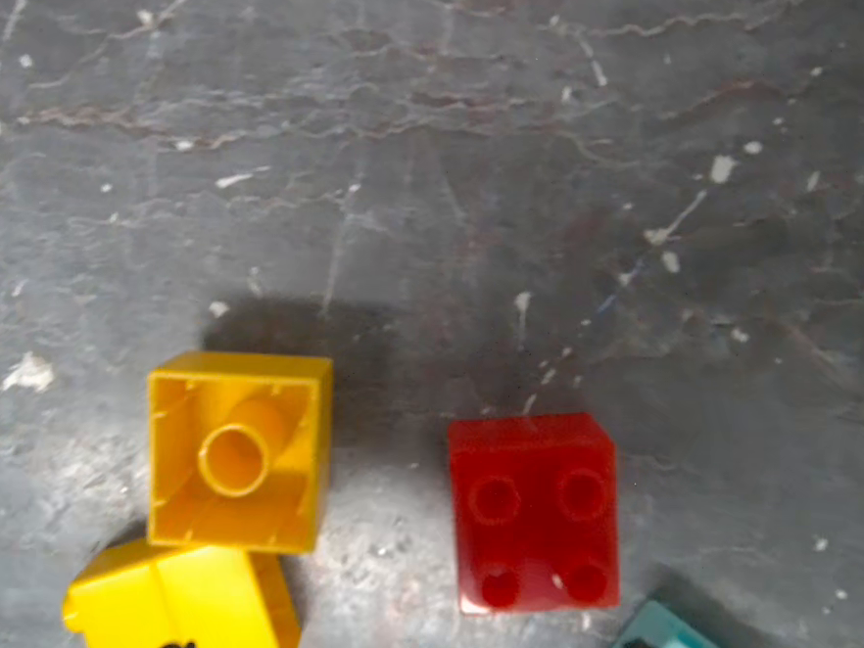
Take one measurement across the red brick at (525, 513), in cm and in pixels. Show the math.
Actual size ~ 3.1 cm
Endpoints: (453, 517), (619, 510)
Size in pixels = sqrt((619 - 453)**2 + (517 - 510)**2) = 166 px
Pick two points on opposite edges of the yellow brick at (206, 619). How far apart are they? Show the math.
Actual size ~ 4.8 cm
Endpoints: (64, 621), (297, 619)
Size in pixels = sqrt((297 - 64)**2 + (621 - 619)**2) = 233 px
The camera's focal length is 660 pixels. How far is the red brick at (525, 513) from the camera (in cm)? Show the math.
Distance = focal length * actual size / size in pixels = 660 * 3.1 / 166 = 12.3 cm
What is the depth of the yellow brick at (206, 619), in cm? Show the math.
Distance = focal length * actual size / size in pixels = 660 * 4.8 / 233 = 13.6 cm
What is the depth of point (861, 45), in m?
0.14
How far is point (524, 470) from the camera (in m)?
0.13
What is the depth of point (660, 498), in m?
0.15
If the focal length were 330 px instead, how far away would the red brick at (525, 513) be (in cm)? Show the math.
Distance = focal length * actual size / size in pixels = 330 * 3.1 / 166 = 6.2 cm
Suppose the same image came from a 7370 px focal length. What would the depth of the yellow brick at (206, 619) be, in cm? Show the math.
Distance = focal length * actual size / size in pixels = 7370 * 4.8 / 233 = 151.8 cm
